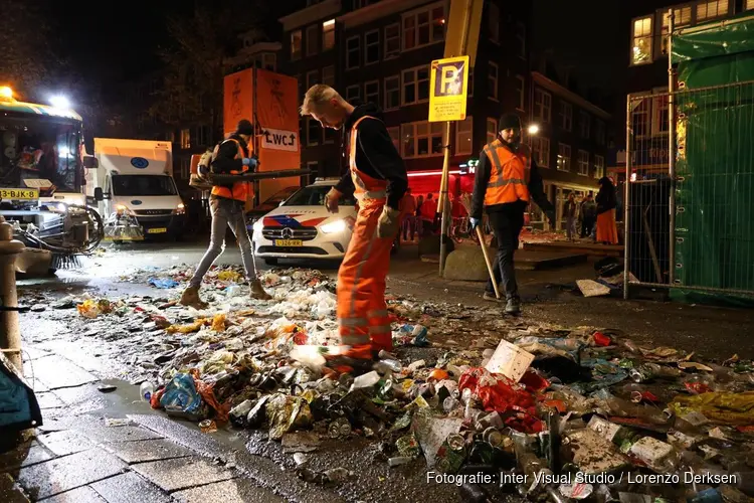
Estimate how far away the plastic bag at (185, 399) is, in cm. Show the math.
Edges: (183, 372), (183, 417)
Real span ≈ 26.7 cm
Span in the image = 417 - 372 = 45 px
Focal length ≈ 550 px
Distance from the camera = focal length × real span / span in the image = 550 × 26.7 / 45 = 326.3 cm
